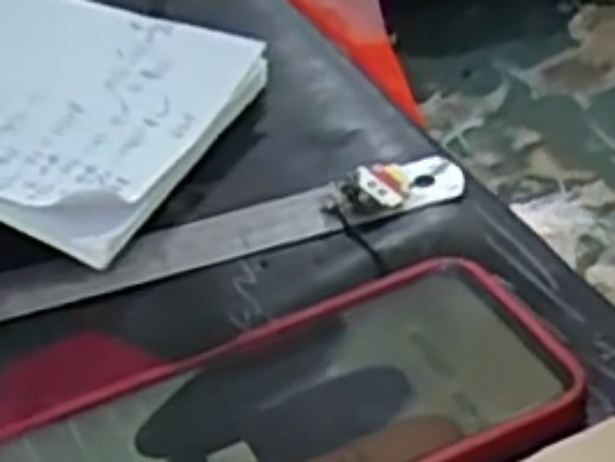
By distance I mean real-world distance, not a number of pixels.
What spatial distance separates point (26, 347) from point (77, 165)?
0.083 metres

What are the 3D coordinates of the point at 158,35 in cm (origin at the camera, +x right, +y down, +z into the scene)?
(-6.2, -8.1, 54.9)

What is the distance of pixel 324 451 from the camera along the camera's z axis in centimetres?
34.9

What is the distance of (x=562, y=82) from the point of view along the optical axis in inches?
83.58

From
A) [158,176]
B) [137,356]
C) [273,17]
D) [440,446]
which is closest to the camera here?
[440,446]

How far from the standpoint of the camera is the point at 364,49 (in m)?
0.783

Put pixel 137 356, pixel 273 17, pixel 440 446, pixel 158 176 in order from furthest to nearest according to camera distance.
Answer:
pixel 273 17 > pixel 158 176 > pixel 137 356 > pixel 440 446

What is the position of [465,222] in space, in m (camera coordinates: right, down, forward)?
(0.056, -0.003, 0.452)

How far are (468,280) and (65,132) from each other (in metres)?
0.177

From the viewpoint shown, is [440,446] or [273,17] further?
[273,17]

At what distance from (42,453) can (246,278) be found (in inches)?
4.17

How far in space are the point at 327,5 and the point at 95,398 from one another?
1.395 feet

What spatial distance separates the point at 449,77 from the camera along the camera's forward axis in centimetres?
213.8

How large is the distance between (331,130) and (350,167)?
0.094 ft

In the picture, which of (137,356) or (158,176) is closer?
(137,356)

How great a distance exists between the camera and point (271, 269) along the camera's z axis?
1.469 feet

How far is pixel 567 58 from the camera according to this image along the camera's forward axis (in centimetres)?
217.7

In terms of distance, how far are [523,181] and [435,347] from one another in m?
1.587

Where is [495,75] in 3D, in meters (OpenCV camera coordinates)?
(0.313, -0.259, 2.143)

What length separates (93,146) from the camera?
1.599 feet

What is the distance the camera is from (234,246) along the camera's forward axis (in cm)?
45.9

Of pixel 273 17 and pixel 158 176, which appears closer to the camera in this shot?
pixel 158 176

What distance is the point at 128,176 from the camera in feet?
1.557
